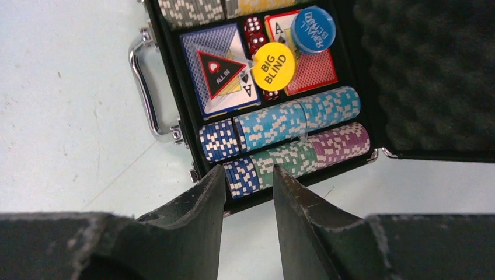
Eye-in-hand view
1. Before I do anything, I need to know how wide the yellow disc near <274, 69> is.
Probably around 4.6 centimetres.
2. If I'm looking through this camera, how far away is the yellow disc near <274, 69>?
The yellow disc near <274, 69> sits about 26.2 centimetres away.
